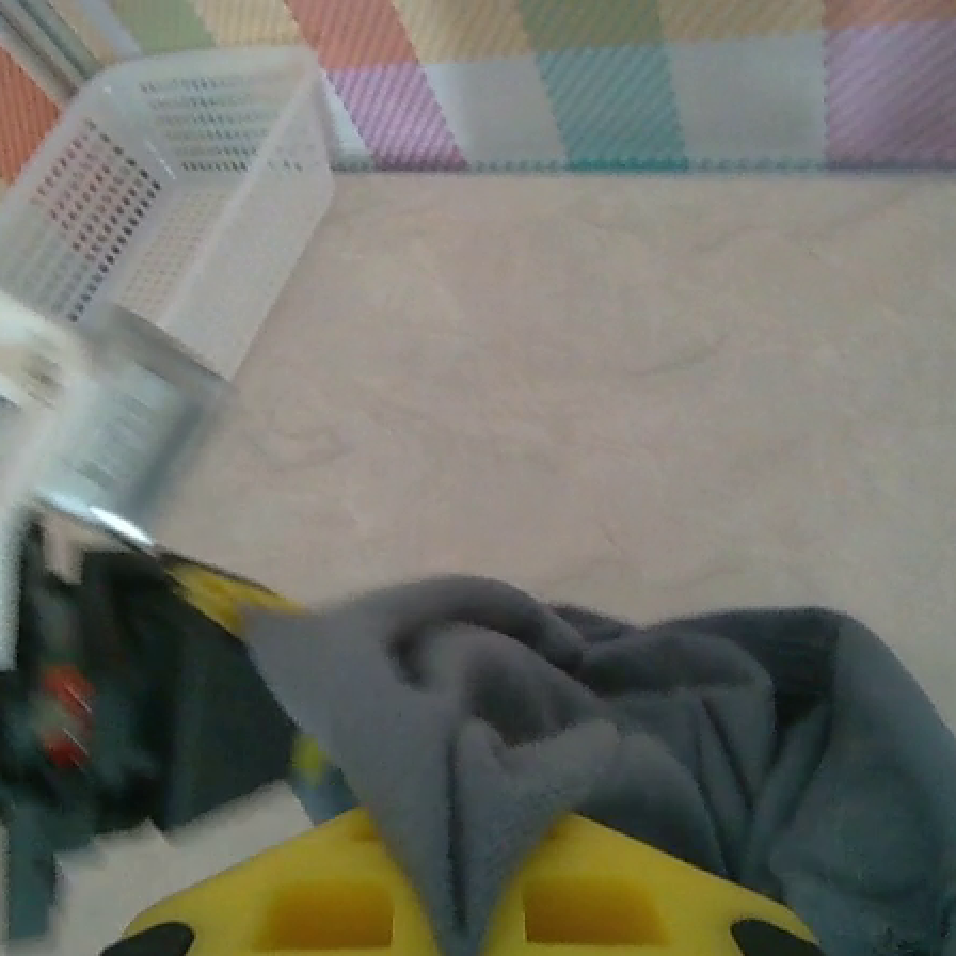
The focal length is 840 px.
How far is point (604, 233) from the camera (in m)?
0.544
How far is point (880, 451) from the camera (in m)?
0.412
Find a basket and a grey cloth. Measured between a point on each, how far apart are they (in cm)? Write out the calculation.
Basket: pixel (171, 201), depth: about 75.2 cm
Grey cloth: pixel (765, 745), depth: about 31.5 cm
Difference across the image: about 52.1 cm
Depth difference = 75.2 - 31.5 = 43.7 cm
Total distance = sqrt(difference across the image^2 + depth difference^2) = sqrt(52.1^2 + 43.7^2) = 68.0 cm
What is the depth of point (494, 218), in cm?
59.1
